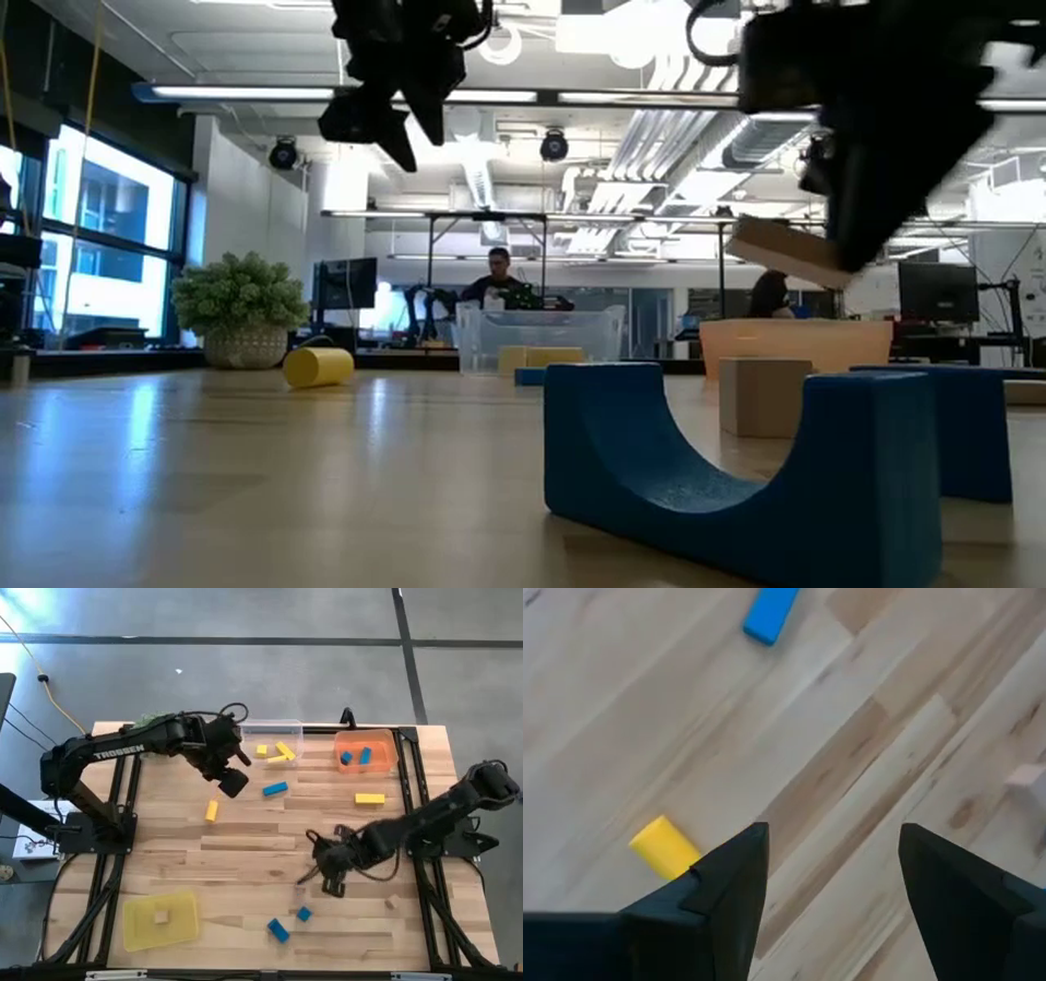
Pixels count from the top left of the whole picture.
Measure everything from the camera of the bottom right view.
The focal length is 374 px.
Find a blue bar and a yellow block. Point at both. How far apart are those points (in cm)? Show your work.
Blue bar: pixel (776, 599), depth ≈ 27.4 cm
Yellow block: pixel (667, 846), depth ≈ 25.8 cm
Offset in the image plane ≈ 19.3 cm
Depth offset = 27.4 − 25.8 = 1.6 cm
Straight-line distance = √(offset in the image plane² + depth offset²) = √(19.3² + 1.6²) = 19.4 cm
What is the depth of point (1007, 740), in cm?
37.5
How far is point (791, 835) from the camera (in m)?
0.313
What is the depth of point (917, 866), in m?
0.093
